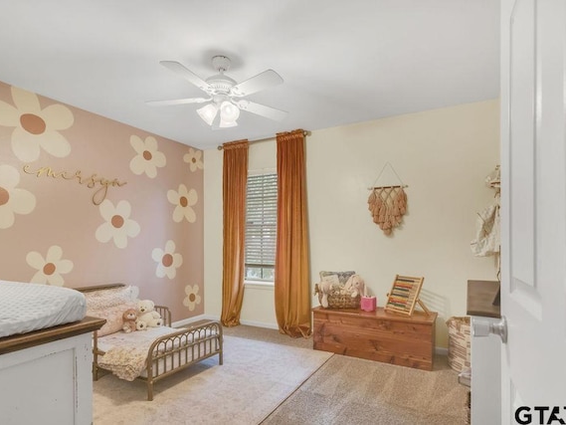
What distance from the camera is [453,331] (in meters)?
2.83

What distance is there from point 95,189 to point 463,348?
12.5 feet

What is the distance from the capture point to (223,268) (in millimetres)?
4544

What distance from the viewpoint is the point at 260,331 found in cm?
405

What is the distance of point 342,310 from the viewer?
3300mm

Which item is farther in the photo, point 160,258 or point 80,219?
point 160,258

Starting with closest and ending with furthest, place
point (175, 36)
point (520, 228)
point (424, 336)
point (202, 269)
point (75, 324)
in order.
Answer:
1. point (520, 228)
2. point (75, 324)
3. point (175, 36)
4. point (424, 336)
5. point (202, 269)

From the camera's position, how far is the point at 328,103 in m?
3.13

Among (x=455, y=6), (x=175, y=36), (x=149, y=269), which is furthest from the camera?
(x=149, y=269)

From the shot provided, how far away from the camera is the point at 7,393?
1.03m

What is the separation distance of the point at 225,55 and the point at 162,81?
687mm

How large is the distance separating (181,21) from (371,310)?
2.89 m

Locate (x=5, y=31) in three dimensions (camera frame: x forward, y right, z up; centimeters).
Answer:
(209, -172, 112)

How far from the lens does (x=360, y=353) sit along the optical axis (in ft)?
10.2

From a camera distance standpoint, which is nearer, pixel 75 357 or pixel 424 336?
pixel 75 357

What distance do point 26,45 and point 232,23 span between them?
143 centimetres

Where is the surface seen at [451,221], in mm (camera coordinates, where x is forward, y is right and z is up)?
(3184, 1686, -90)

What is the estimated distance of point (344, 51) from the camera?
2.22m

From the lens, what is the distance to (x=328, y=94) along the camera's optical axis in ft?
9.59

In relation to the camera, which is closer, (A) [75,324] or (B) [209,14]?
(A) [75,324]

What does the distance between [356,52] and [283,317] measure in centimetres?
299

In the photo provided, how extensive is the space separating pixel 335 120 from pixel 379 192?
94 cm

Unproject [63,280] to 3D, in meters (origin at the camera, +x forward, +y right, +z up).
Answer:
(3.17, -2.08, -0.64)
